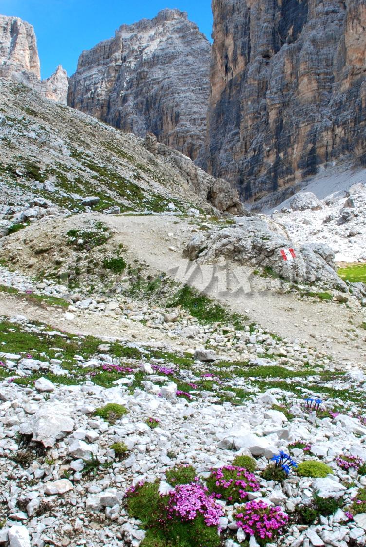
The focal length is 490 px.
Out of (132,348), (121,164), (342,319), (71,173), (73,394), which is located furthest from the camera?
(121,164)

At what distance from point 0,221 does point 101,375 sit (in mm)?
33700

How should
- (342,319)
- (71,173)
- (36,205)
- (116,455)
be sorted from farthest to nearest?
(71,173) → (36,205) → (342,319) → (116,455)

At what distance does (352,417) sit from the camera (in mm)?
12875

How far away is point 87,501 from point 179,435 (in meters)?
2.85

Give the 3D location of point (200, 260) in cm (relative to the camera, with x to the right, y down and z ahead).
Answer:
(114, -79, 3105)

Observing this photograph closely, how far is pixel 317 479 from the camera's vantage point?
29.9 feet

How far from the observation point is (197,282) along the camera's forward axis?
2866 centimetres

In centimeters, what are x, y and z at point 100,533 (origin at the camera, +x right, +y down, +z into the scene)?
(-135, 426, 791)

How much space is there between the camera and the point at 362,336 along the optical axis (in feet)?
81.6

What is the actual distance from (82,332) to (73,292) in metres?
8.08

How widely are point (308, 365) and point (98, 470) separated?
44.9ft

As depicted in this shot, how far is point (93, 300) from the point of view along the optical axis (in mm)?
27432

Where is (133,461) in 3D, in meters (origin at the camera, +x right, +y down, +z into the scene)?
(-0.97, 3.71, 9.54)

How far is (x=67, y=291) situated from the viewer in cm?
2917

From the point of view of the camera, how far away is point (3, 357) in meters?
14.4

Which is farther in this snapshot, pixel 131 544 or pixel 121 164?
pixel 121 164

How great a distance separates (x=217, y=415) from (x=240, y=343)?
1052cm

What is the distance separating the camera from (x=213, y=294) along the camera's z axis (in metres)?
27.3

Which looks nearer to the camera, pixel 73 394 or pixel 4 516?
pixel 4 516

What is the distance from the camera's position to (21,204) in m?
50.5

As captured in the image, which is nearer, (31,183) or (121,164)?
(31,183)

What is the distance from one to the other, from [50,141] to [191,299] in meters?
50.1
